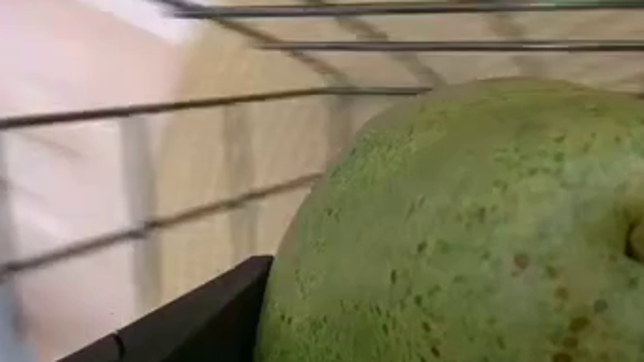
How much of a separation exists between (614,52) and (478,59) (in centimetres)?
3.5

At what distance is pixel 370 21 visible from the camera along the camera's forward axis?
170 mm

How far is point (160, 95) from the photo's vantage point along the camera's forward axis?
0.214m

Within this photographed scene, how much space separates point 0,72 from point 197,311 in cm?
19.9

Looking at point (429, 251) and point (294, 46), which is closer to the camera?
point (429, 251)

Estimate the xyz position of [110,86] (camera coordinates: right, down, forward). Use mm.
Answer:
(-71, -32, 223)

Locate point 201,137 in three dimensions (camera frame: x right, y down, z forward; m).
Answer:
(-0.037, -0.014, 0.205)

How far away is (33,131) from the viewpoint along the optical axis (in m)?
0.245

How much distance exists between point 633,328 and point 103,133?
20.3 cm

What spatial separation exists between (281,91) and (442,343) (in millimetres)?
131

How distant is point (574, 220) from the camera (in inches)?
2.46

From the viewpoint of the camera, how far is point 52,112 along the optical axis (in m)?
0.239

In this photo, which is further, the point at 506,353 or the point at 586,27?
the point at 586,27

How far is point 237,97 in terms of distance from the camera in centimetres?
19.5

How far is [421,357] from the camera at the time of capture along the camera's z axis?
69mm

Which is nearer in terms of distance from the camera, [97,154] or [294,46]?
[294,46]

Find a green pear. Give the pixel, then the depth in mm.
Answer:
(512, 306), 64 mm

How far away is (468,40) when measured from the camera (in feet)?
0.517
